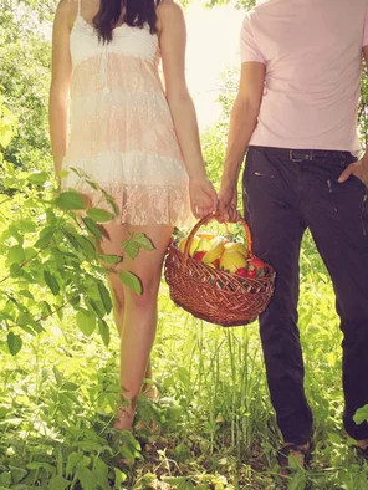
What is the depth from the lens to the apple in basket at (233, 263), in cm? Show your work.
Edge pixels: (220, 261), (246, 261)
Physical size parallel to the image plane ~ 9.0 cm
Apparent size = 246 - 220 = 26 px
Focal length ~ 720 px
Depth = focal length * physical size / apparent size = 720 * 9.0 / 26 = 249.2 cm
